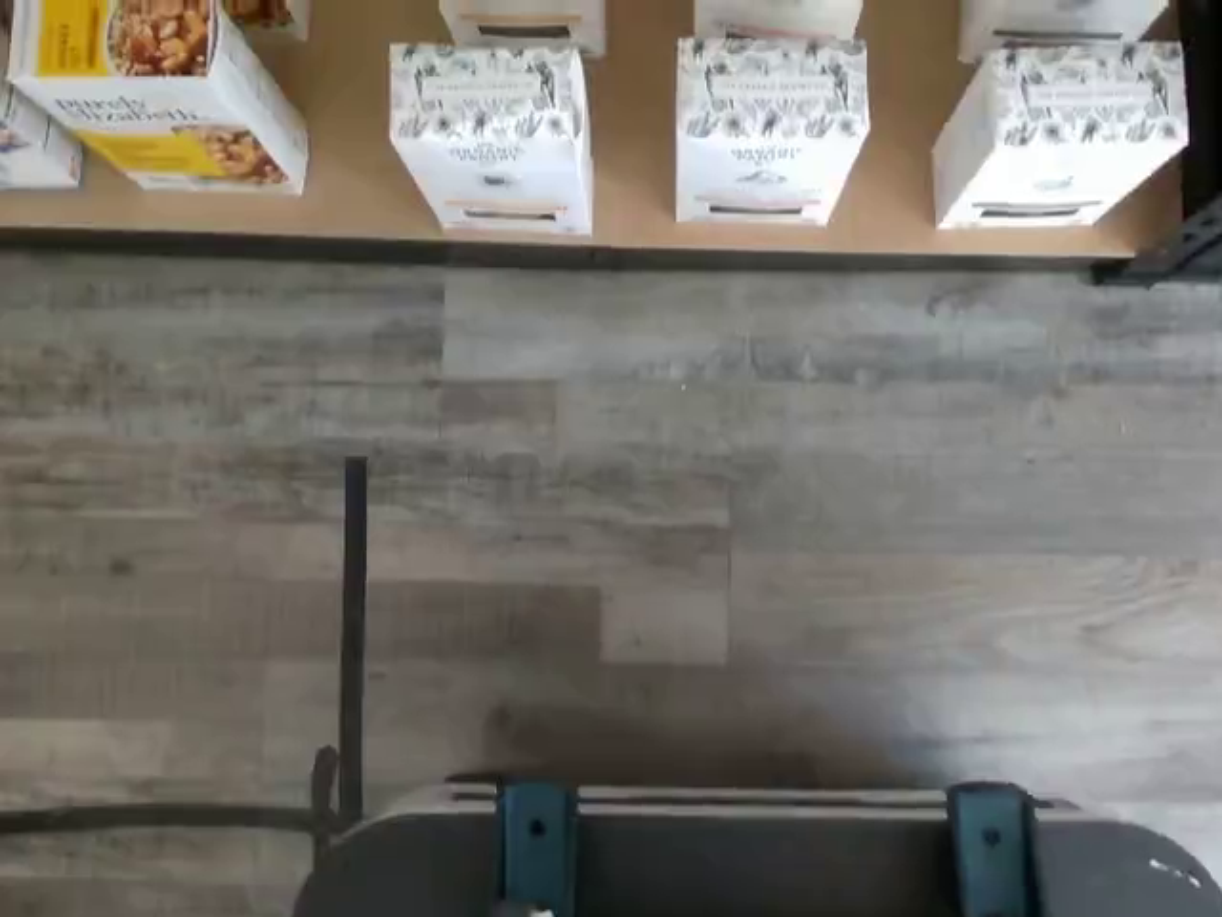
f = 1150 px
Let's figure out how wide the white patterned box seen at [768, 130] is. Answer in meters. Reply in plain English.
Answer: Looks like 0.119 m.
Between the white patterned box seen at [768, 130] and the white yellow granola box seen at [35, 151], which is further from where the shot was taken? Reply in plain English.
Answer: Probably the white yellow granola box.
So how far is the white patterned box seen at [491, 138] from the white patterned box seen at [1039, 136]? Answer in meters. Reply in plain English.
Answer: The distance is about 0.347 m.
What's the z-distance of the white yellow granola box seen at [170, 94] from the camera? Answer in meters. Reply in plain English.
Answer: That's 0.749 m.
